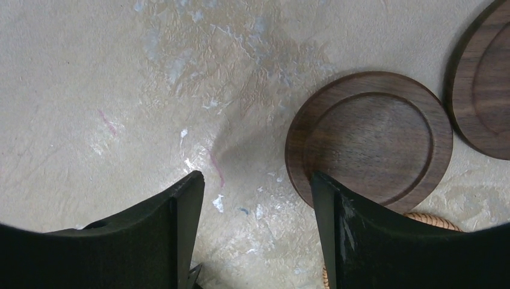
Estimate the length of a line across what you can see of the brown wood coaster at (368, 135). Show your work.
Actual size ≈ 8.8 cm
Edge pixels: (288, 134), (451, 146)
Size in pixels = √((451 − 288)² + (146 − 134)²) = 163 px
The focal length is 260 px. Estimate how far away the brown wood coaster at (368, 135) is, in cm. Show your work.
Depth = focal length × actual size ÷ size in pixels = 260 × 8.8 ÷ 163 = 14.0 cm
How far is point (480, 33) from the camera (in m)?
0.121
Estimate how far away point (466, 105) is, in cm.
13.3
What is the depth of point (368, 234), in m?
0.072
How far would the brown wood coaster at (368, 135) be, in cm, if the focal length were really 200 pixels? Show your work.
Depth = focal length × actual size ÷ size in pixels = 200 × 8.8 ÷ 163 = 10.8 cm
